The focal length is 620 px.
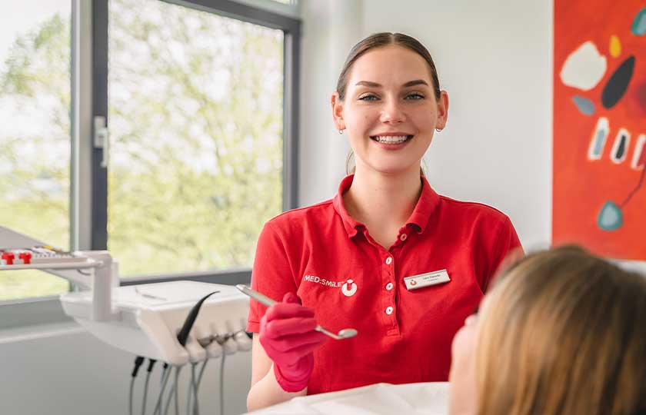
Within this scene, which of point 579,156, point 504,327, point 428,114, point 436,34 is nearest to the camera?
point 504,327

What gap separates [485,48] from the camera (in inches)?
97.3

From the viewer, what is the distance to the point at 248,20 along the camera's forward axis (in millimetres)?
2859

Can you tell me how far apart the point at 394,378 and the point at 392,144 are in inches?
18.5

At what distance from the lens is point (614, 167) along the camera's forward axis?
205 cm

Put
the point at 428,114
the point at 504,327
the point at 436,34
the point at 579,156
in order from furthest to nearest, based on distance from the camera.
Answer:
the point at 436,34, the point at 579,156, the point at 428,114, the point at 504,327

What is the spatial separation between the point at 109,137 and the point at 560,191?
64.5 inches

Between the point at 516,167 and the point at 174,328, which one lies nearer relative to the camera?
the point at 174,328

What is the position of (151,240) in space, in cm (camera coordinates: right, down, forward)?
(-69, 13, 248)

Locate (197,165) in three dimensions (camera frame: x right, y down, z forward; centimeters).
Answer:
(-54, -18, 266)

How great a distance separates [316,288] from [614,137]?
52.7 inches

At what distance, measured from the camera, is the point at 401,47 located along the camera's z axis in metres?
1.33

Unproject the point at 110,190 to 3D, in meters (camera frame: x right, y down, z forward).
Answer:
(-0.79, -0.06, 2.32)

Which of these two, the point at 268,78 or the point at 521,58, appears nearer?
the point at 521,58

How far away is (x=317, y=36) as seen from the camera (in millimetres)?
3037

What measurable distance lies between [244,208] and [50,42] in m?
1.09

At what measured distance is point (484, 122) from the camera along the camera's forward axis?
248 centimetres

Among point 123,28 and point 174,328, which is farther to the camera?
point 123,28

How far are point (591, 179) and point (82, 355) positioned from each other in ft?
5.78

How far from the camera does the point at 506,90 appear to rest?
7.88 ft

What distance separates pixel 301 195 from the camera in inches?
122

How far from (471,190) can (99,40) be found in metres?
1.54

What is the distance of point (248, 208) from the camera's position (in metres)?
2.88
